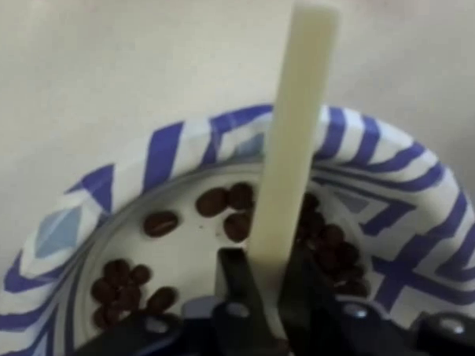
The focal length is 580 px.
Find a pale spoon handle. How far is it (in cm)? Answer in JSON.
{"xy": [292, 130], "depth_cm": 13.6}
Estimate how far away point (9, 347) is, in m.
0.154
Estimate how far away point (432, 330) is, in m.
0.119
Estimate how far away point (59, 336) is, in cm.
17.7
